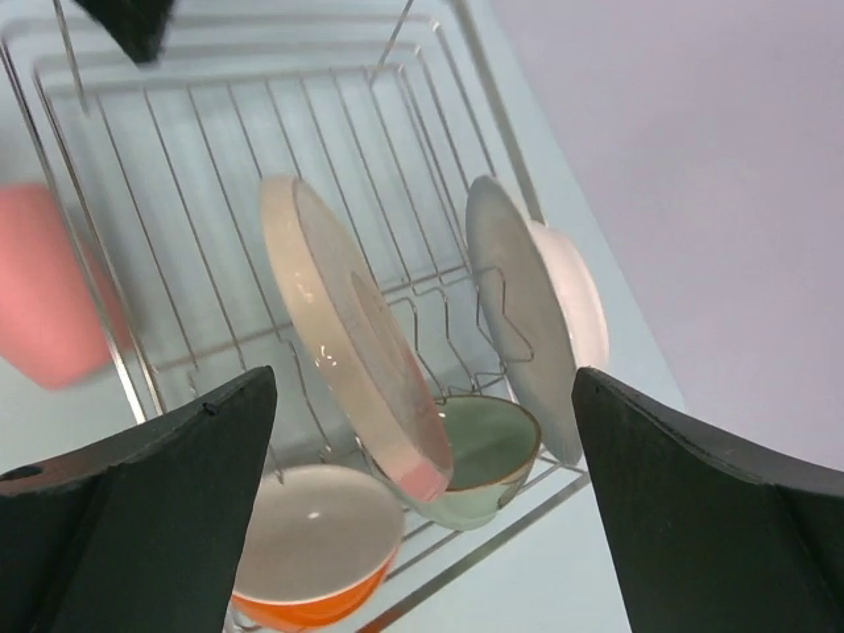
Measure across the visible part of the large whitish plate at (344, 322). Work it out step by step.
Actual span ≈ 18.7 cm
Opposite edges: (271, 178), (434, 499)
Span in the image = √((434 − 271)² + (499 − 178)²) = 360 px
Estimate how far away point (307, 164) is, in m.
0.445
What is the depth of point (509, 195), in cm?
32.3
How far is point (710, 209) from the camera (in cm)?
48.7
